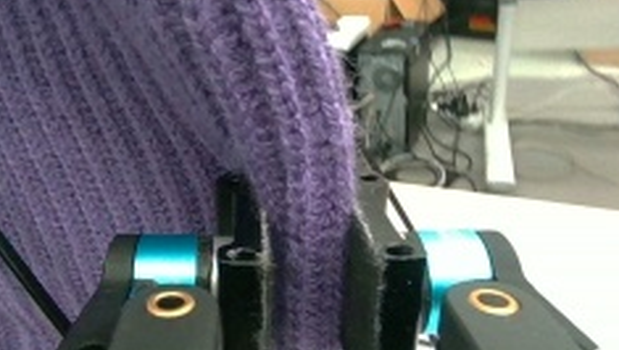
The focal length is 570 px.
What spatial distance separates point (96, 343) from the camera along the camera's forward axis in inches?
2.58

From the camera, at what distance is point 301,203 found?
0.084 metres

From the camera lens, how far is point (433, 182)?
5.525ft

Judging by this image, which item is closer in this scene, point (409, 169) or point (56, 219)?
point (56, 219)

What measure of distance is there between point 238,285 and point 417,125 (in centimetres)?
181.1

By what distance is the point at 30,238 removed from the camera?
125 millimetres

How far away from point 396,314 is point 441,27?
279.8cm

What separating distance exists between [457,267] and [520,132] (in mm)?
1958

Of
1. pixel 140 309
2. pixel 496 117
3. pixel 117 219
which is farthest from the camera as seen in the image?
pixel 496 117

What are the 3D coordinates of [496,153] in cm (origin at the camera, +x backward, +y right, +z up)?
(-166.5, 51.1, 5.7)

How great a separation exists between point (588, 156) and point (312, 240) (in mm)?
1853

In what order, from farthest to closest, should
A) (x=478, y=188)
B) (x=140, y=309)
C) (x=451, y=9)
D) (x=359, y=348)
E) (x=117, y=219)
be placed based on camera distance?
(x=451, y=9) > (x=478, y=188) > (x=117, y=219) > (x=359, y=348) > (x=140, y=309)

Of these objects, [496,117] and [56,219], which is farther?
[496,117]

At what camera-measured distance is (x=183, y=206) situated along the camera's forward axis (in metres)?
0.107

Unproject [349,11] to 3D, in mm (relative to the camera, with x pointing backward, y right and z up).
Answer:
(-2493, 159, 694)

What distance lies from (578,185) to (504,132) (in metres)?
0.257

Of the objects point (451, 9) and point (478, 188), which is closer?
point (478, 188)

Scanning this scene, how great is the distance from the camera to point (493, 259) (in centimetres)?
8.3

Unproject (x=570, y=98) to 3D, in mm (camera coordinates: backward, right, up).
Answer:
(-2118, 894, 264)

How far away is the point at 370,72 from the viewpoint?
5.565 feet

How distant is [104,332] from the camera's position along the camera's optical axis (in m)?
0.067

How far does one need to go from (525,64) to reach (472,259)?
2549mm

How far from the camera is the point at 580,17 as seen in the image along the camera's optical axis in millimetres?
1629
